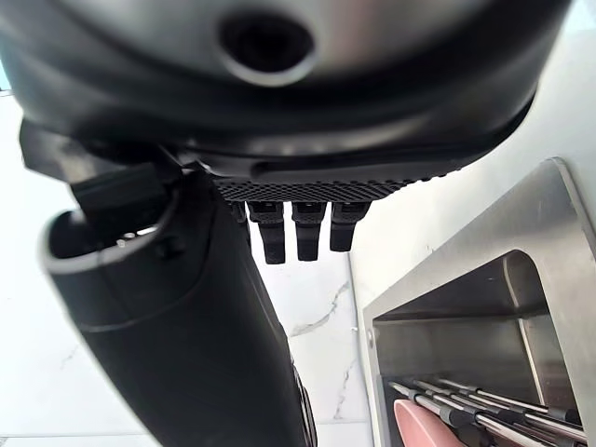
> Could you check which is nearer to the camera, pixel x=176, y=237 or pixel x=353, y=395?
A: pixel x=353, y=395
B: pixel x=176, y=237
B: pixel x=176, y=237
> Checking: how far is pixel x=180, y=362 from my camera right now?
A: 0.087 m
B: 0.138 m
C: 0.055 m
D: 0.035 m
C: 0.055 m
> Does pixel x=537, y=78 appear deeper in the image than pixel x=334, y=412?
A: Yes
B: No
B: No
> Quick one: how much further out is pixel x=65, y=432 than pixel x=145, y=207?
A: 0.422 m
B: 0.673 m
A: 0.422 m
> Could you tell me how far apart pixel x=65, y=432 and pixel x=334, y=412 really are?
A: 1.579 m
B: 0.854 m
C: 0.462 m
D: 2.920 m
C: 0.462 m
